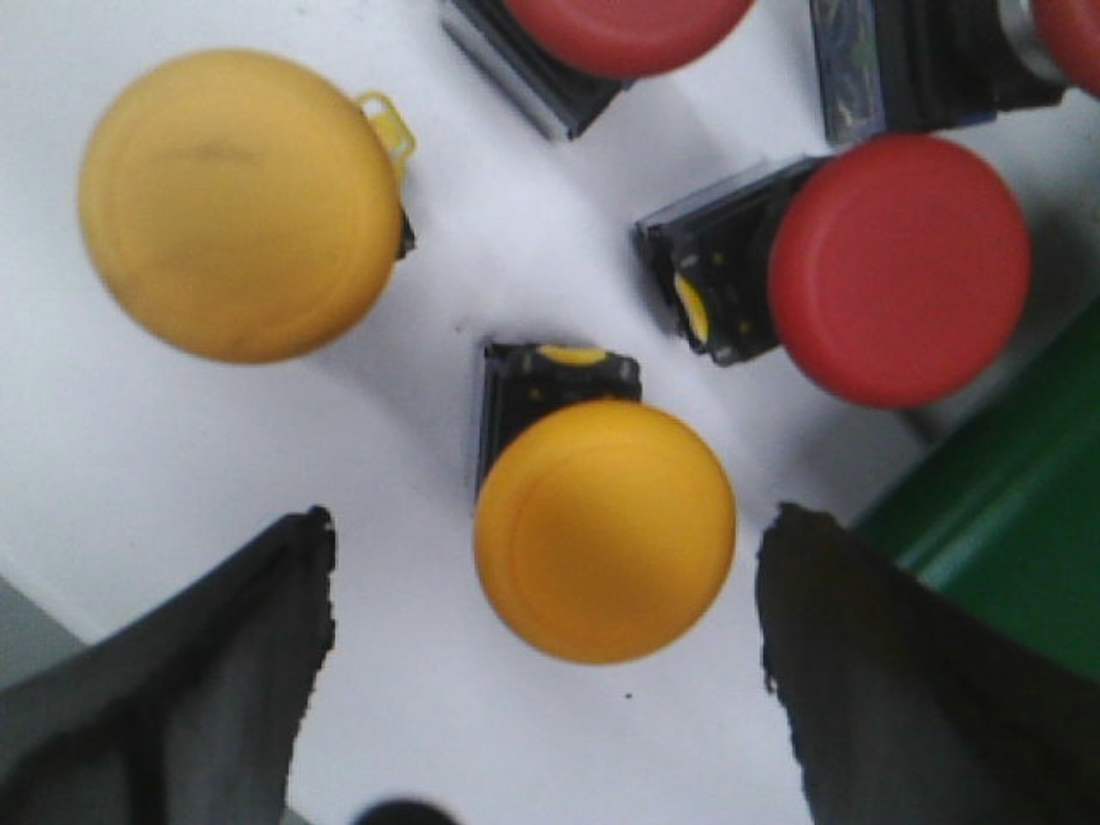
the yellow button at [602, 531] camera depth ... 0.12 meters
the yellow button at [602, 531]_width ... 0.04 meters
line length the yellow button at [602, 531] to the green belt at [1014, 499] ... 0.07 meters
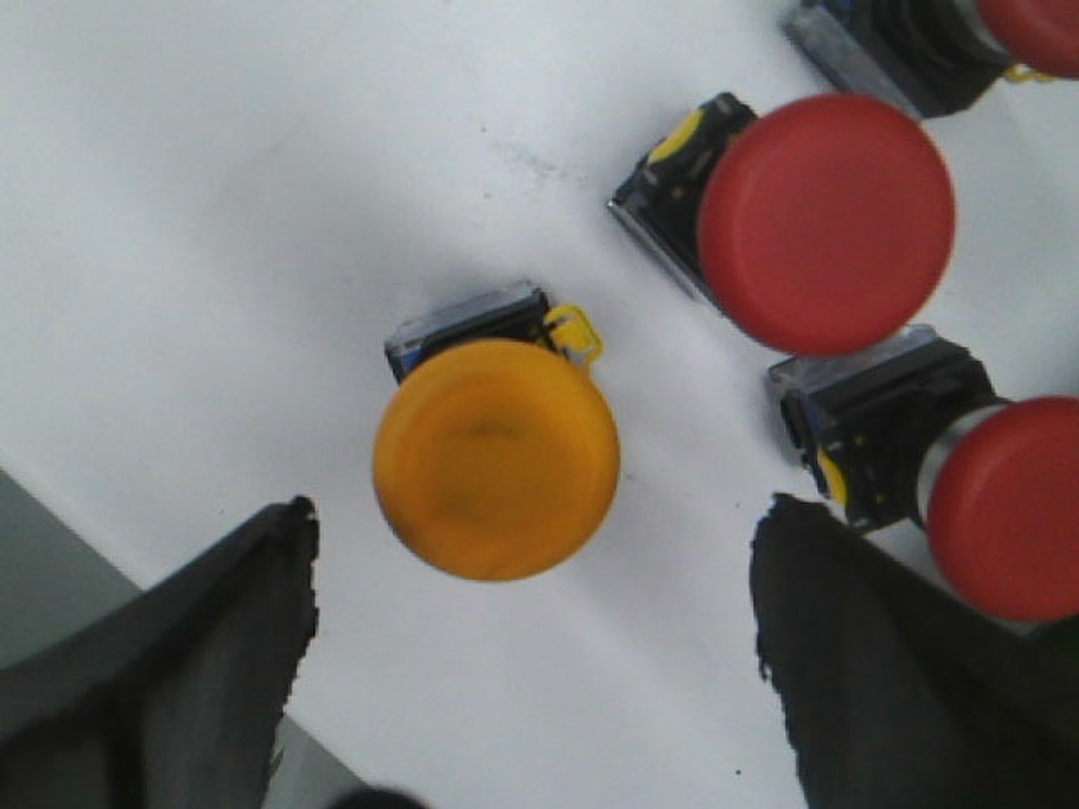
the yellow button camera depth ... 0.12 meters
